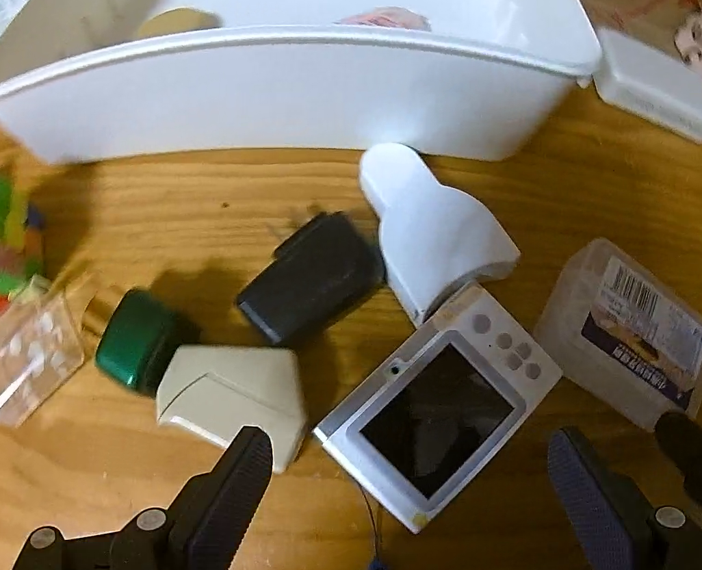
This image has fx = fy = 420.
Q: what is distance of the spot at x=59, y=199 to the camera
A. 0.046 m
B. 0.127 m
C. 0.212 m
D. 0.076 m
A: C.
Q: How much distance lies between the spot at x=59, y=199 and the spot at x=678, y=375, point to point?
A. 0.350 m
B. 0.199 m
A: A.
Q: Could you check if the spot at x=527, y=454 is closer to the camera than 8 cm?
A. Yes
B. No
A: B.
